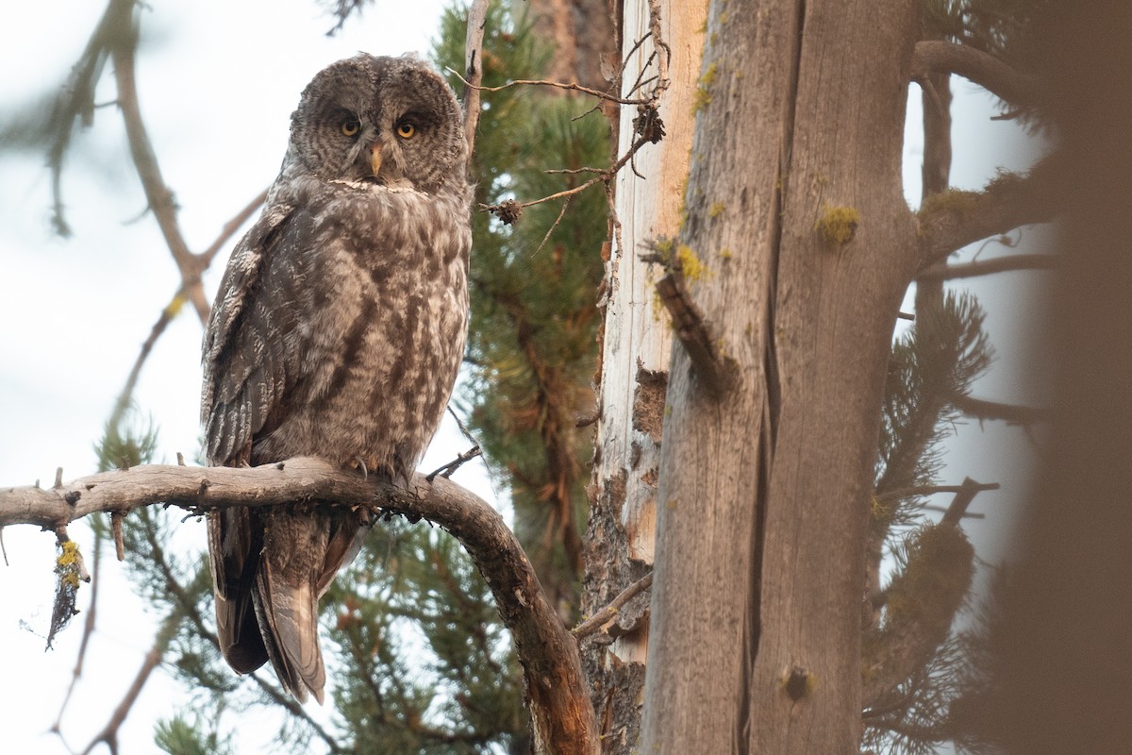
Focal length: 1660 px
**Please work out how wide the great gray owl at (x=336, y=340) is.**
Around 0.7 feet.

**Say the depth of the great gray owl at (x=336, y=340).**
Around 4.8 feet.

